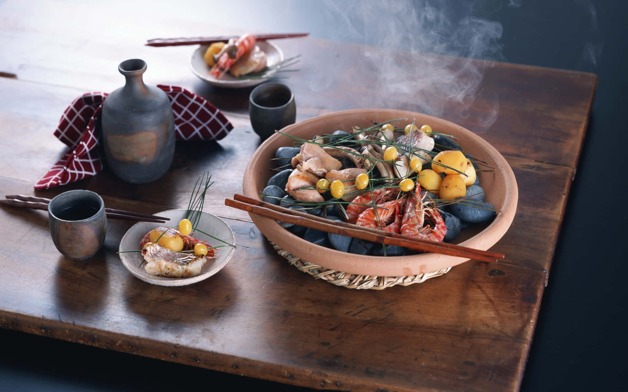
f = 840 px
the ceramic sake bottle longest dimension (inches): 5
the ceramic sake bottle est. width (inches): 3
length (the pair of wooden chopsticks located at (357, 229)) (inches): 9
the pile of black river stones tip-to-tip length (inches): 8
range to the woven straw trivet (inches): 29
